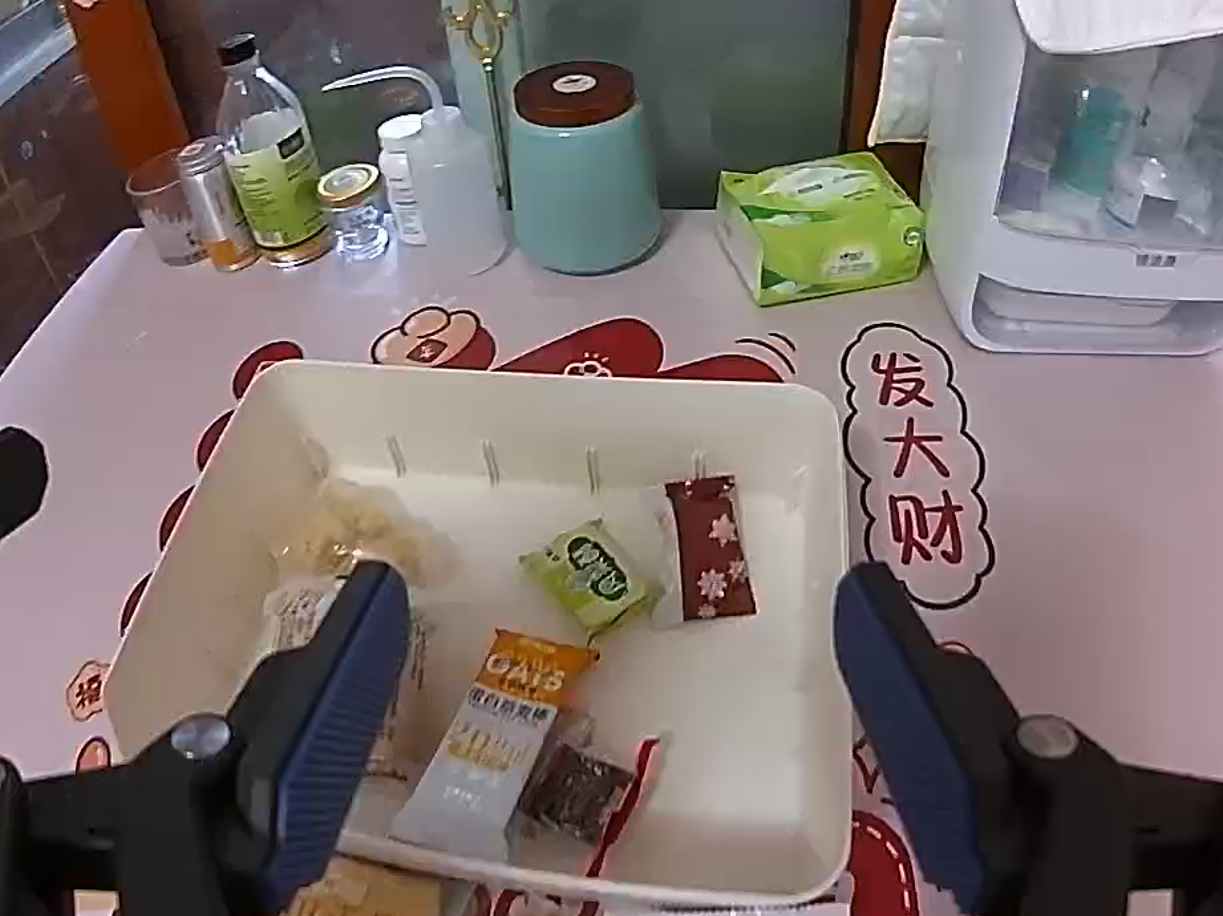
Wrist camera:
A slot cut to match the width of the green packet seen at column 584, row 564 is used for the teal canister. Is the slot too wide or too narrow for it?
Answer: Too narrow.
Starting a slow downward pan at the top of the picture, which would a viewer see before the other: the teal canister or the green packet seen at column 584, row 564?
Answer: The teal canister.
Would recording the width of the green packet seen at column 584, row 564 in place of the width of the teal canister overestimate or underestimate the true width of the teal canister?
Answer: Underestimate.
